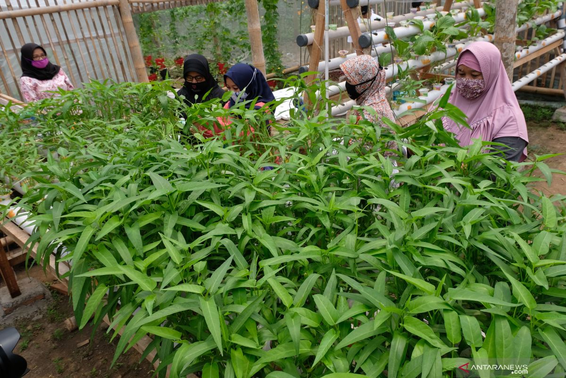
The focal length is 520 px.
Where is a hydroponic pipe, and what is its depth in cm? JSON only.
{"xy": [405, 30], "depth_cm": 303.6}
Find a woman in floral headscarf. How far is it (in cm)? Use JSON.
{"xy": [368, 90], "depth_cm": 241.8}
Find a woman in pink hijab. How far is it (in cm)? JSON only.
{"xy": [487, 102], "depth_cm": 221.2}
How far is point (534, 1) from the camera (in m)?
3.99
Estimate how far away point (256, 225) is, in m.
1.42
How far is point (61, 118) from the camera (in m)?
2.28
